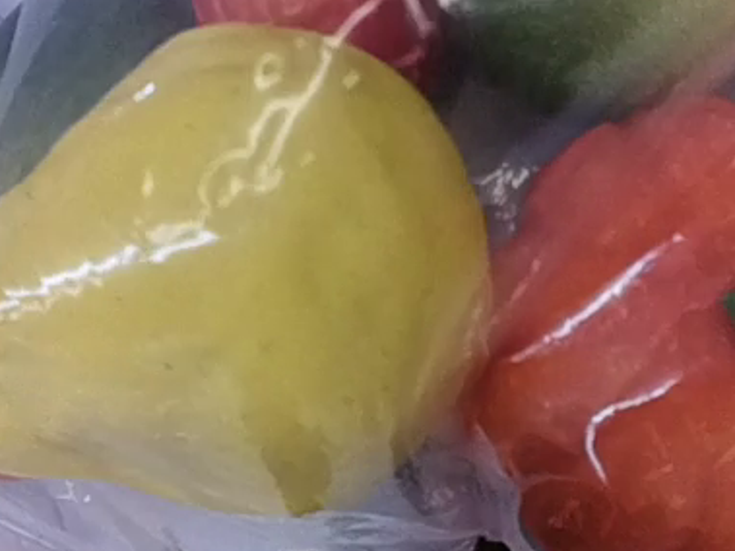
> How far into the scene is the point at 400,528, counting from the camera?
Seen from the camera, the point at 400,528 lies at a depth of 0.135 metres.
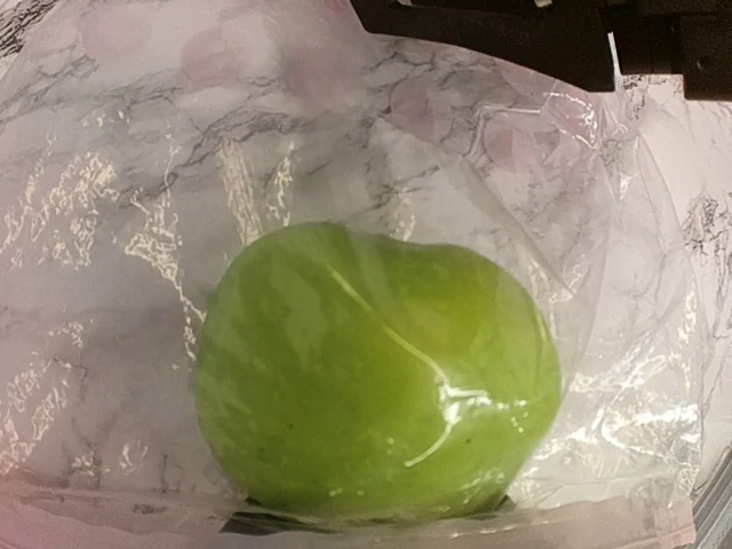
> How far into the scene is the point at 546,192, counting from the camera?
Seen from the camera, the point at 546,192 lies at a depth of 0.153 metres.
